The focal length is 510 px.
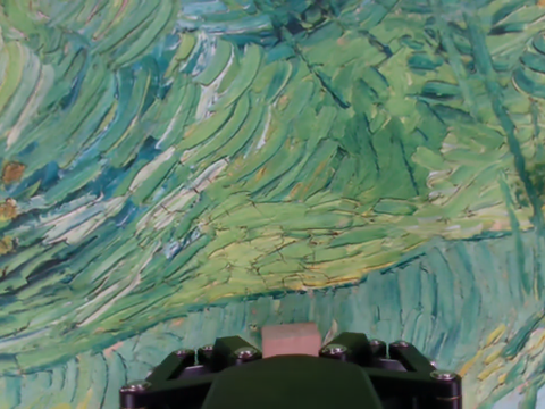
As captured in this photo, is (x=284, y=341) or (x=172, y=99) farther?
(x=172, y=99)

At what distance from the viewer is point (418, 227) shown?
29.5cm

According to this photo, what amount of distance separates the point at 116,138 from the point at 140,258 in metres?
0.068

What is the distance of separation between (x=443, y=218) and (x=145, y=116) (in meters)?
0.179

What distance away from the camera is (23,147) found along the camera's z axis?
0.287 meters

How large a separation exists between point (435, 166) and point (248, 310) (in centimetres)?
13.6

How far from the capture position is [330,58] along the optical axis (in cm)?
29.3

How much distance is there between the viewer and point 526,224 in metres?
0.297

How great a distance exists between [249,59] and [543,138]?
0.581 ft

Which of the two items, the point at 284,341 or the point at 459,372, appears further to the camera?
the point at 459,372

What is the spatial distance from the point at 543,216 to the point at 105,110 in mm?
259

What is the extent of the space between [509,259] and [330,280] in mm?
106

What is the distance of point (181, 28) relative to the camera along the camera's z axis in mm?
290

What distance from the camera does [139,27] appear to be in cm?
28.9

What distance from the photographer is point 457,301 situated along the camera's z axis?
0.970ft

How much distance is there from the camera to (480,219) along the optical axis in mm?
296

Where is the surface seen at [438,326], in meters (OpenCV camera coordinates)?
(0.097, 0.071, 0.296)

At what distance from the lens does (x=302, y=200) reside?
29.3cm

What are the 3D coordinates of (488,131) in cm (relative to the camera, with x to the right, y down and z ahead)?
(12.6, -4.3, 29.6)

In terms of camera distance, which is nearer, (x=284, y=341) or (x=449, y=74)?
(x=284, y=341)

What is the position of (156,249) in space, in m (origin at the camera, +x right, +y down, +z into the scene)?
(-0.065, 0.025, 0.289)
